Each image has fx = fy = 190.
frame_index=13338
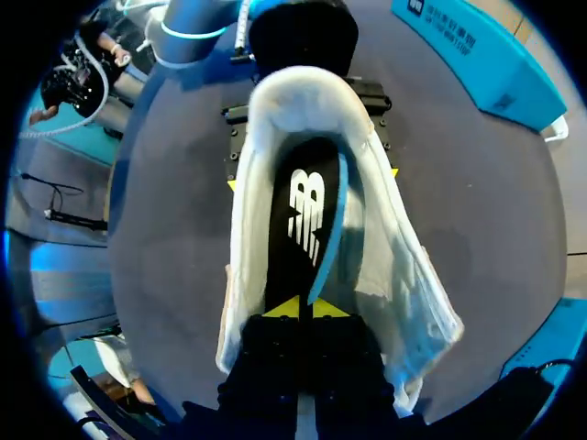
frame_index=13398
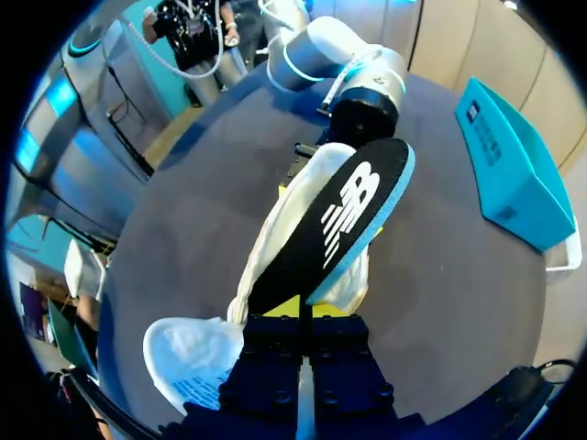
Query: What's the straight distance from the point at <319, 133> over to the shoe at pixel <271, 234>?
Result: About 24.8 centimetres.
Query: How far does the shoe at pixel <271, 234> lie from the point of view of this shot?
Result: The shoe at pixel <271, 234> sits about 13.8 centimetres away.
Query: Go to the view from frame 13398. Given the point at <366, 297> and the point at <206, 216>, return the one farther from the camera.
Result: The point at <206, 216> lies farther out.
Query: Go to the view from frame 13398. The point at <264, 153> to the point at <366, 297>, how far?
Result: Roughly 26.3 centimetres in a straight line.
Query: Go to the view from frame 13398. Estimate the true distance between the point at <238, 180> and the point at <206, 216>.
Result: ~7.4 centimetres
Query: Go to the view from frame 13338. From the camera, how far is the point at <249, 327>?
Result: 8.0 centimetres.
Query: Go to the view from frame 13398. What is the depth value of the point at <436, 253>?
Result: Roughly 22.1 centimetres.
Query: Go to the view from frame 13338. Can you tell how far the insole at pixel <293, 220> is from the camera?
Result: About 10.4 centimetres from the camera.
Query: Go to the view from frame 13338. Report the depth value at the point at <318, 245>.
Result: Close to 10.4 centimetres.
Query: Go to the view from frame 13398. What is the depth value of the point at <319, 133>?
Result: Around 31.3 centimetres.
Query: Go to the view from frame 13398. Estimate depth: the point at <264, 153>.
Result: The point at <264, 153> sits about 29.9 centimetres away.
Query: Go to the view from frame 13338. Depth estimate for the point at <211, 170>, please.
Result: It's about 18.8 centimetres away.
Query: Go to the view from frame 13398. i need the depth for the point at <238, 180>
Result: 28.0 centimetres from the camera.
